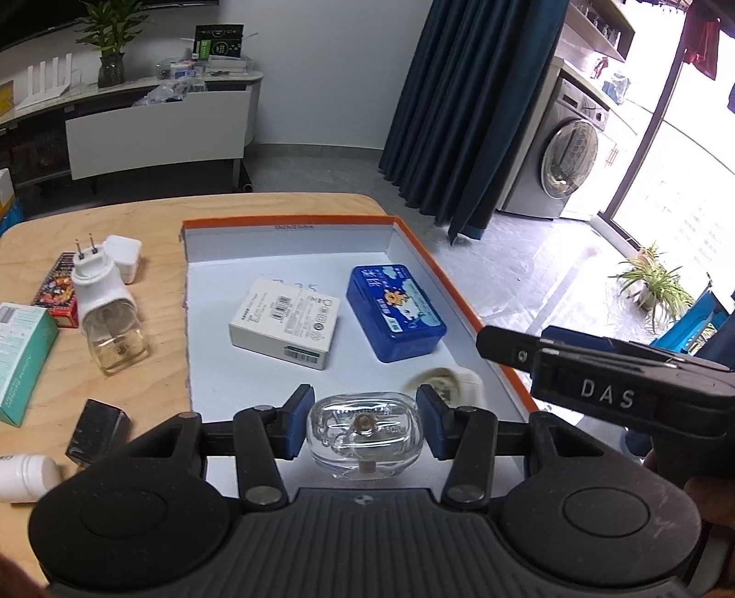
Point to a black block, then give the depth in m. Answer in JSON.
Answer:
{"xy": [97, 428], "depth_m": 0.159}

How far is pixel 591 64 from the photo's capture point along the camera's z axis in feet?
5.471

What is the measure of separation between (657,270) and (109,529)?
7.143 feet

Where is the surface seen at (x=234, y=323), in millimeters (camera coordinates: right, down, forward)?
(-98, 7, 241)

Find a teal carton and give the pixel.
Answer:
(23, 359)

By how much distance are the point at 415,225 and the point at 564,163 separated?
39.98 inches

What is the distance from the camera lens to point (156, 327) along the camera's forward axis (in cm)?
25.2

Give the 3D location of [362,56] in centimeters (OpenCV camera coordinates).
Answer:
(-1.8, -117.1, 125.0)

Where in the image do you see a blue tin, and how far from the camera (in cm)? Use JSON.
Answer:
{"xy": [395, 313], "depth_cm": 28.1}

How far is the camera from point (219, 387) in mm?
230

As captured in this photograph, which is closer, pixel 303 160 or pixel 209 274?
pixel 209 274

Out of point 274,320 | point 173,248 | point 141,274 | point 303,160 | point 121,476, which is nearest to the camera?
point 121,476

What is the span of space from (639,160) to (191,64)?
2781 millimetres

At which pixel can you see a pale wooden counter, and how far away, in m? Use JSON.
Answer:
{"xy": [138, 216], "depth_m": 0.351}

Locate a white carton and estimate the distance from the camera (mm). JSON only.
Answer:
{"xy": [285, 324], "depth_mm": 252}

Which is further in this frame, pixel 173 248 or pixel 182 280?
pixel 173 248

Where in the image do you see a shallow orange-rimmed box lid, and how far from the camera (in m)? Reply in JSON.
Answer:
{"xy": [285, 222], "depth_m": 0.328}

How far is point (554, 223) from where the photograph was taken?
1888mm

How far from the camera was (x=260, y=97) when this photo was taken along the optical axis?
1.254 m

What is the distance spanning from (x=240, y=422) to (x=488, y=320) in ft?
3.301

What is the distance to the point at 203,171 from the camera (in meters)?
1.244

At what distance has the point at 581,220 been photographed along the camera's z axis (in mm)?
2147

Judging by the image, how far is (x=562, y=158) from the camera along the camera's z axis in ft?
4.873
